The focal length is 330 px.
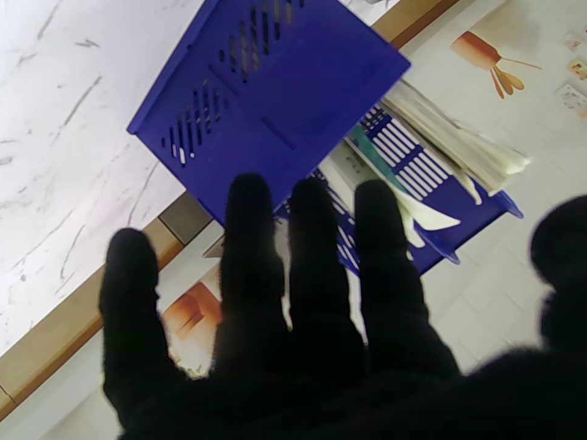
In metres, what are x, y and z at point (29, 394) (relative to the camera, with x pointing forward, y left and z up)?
(0.543, 0.458, -0.303)

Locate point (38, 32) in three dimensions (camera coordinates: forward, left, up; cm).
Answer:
(15.4, 12.5, 9.2)

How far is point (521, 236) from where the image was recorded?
25.20 inches

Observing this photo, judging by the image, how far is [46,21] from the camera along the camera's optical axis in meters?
0.15

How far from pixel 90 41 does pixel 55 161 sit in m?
0.10

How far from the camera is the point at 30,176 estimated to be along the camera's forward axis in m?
0.22

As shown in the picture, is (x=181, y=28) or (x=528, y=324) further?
(x=528, y=324)

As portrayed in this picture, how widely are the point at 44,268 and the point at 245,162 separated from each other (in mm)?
278

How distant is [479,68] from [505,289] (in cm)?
42.3

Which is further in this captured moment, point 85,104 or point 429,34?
point 429,34

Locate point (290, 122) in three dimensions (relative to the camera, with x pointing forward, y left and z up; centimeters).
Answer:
(21.3, 0.3, 6.2)

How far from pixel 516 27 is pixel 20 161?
0.83 metres

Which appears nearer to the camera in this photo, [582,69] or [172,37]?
[172,37]

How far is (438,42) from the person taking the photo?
68.3 cm

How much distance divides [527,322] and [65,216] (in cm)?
73.4

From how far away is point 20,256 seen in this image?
28.5 cm

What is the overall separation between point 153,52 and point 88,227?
0.21 m

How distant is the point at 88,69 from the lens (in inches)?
7.63

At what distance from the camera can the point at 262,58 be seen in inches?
8.26

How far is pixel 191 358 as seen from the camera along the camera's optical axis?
22.27 inches

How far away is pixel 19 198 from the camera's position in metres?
0.23
